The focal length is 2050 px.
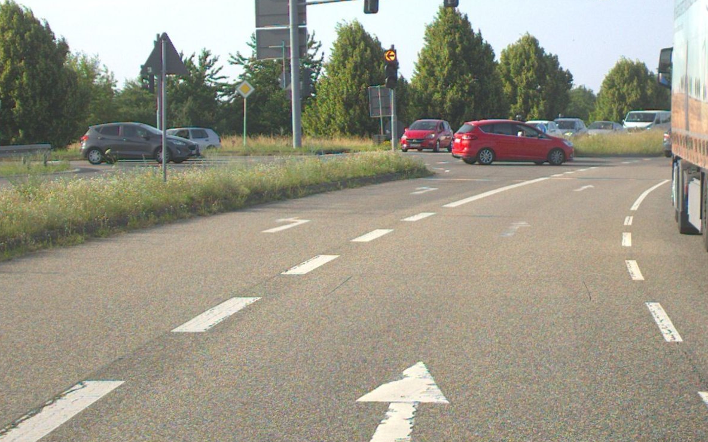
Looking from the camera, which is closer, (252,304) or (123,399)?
(123,399)

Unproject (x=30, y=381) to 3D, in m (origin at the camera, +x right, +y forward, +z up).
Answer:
(-1.93, 12.30, -0.95)

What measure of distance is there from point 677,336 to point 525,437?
500cm

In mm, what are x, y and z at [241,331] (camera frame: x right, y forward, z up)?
(-830, 15184, -809)

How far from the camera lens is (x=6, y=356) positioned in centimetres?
1357

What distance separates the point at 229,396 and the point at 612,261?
41.0 feet

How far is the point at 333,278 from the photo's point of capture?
20571 millimetres

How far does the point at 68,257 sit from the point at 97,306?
621 centimetres

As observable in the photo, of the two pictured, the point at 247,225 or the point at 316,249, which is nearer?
the point at 316,249

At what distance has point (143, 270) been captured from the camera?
841 inches

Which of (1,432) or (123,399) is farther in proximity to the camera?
(123,399)

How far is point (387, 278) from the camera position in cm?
2059

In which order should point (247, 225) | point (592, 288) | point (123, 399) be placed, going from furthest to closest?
point (247, 225) > point (592, 288) > point (123, 399)

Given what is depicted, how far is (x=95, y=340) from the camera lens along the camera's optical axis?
14.6 m

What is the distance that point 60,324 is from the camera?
15.7 m

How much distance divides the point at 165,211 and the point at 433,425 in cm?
2075

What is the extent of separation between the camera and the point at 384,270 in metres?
21.9

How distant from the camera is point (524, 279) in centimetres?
2054

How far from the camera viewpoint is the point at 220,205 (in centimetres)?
3440

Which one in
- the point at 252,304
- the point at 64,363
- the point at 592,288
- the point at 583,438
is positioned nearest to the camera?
the point at 583,438

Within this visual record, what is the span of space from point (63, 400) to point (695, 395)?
3.61 metres

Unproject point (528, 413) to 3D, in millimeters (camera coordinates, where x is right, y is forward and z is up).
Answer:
(946, 11092, -1036)

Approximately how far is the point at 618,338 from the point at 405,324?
1823 millimetres
